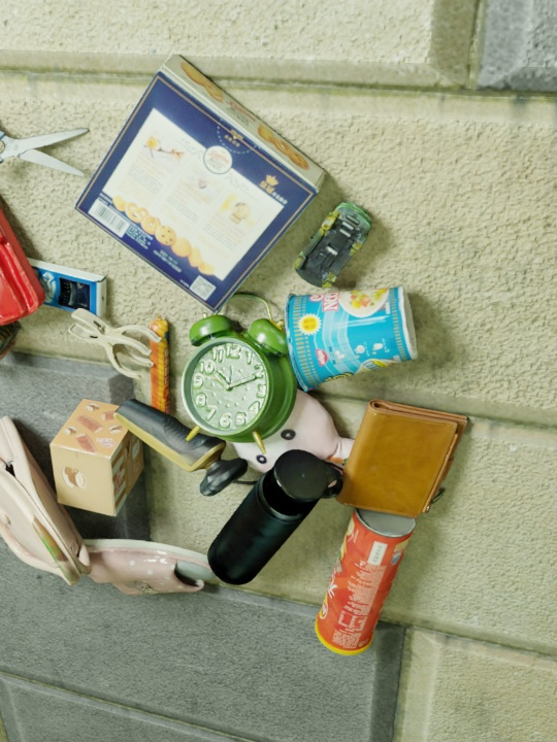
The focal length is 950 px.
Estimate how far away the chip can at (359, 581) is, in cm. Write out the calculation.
Edges: (385, 513), (335, 652)
Actual size parallel to the image plane: about 17.2 cm
Size in pixels = sqrt((385 - 335)^2 + (652 - 513)^2) = 148 px
Distance from the camera = focal length * actual size / size in pixels = 950 * 17.2 / 148 = 110.4 cm
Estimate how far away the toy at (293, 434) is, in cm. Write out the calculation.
Edges: (251, 468), (326, 409)
Actual size parallel to the image plane: about 10.4 cm
Size in pixels = sqrt((326 - 251)^2 + (468 - 409)^2) = 95 px
Distance from the camera = focal length * actual size / size in pixels = 950 * 10.4 / 95 = 104.0 cm
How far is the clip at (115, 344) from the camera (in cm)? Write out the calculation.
Edges: (68, 330), (150, 355)
Actual size parallel to the image plane: about 9.3 cm
Size in pixels = sqrt((150 - 68)^2 + (355 - 330)^2) = 86 px
Distance from the camera = focal length * actual size / size in pixels = 950 * 9.3 / 86 = 102.7 cm
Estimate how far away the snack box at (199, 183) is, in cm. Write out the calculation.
Edges: (124, 124), (277, 242)
Actual size parallel to the image plane: about 18.4 cm
Size in pixels = sqrt((277 - 124)^2 + (242 - 124)^2) = 193 px
Distance from the camera = focal length * actual size / size in pixels = 950 * 18.4 / 193 = 90.6 cm
